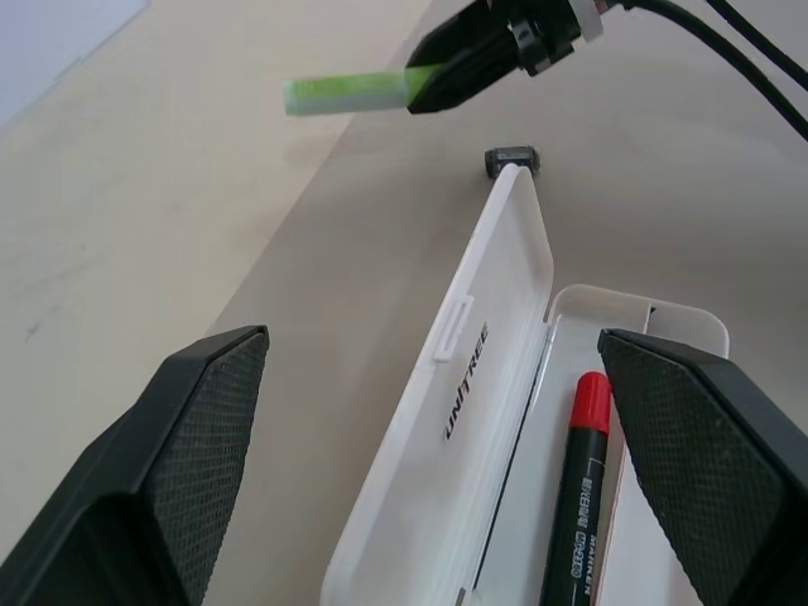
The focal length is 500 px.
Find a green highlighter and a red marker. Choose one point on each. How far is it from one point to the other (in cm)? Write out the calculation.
Green highlighter: pixel (392, 89), depth ≈ 26.2 cm
Red marker: pixel (573, 542), depth ≈ 19.1 cm
Difference across the image ≈ 21.8 cm
Depth difference = 26.2 − 19.1 = 7.1 cm
Total distance = √(difference across the image² + depth difference²) = √(21.8² + 7.1²) = 22.9 cm
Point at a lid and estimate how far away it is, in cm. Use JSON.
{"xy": [442, 438], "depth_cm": 17.0}
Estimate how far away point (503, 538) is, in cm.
21.0
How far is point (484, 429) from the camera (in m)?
0.207
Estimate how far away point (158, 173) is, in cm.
35.7
